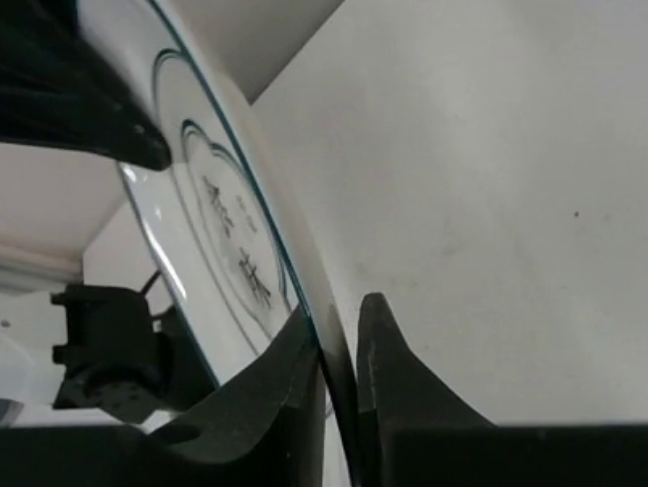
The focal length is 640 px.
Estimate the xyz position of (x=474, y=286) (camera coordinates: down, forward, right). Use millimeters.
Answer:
(26, 390, 93)

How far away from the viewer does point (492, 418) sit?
0.358m

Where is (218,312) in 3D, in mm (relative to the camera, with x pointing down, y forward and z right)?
(26, 252, -41)

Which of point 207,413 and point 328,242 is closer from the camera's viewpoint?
point 207,413

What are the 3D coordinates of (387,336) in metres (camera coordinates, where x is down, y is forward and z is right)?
(0.016, 0.114, 0.011)

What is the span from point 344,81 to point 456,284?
226 mm

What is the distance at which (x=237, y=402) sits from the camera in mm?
87

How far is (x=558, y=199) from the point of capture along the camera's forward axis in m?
0.359

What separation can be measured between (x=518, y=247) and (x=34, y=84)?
26.9 cm

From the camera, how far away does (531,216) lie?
370 mm

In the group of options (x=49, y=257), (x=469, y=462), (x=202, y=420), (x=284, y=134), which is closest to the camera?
(x=469, y=462)

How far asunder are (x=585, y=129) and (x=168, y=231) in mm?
241

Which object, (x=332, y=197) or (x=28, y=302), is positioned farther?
(x=332, y=197)

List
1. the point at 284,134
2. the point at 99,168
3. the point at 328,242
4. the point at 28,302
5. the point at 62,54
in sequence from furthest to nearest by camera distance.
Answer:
the point at 99,168 → the point at 284,134 → the point at 328,242 → the point at 28,302 → the point at 62,54

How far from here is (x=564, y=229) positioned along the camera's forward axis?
0.351 metres

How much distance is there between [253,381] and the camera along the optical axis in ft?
0.309

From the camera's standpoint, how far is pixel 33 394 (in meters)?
0.442

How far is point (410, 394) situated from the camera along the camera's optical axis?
8.7 centimetres

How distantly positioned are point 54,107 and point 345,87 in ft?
1.129

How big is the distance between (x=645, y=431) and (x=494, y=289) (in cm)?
35.8

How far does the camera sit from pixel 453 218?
0.415m

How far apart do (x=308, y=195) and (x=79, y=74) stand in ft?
1.095
